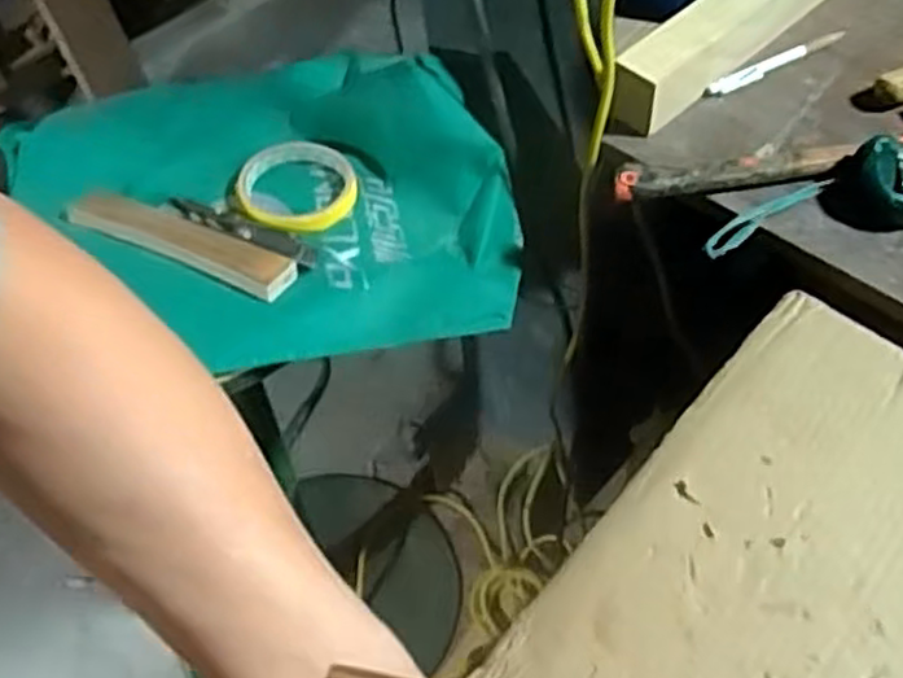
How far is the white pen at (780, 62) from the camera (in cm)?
75.7
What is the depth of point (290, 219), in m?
0.725
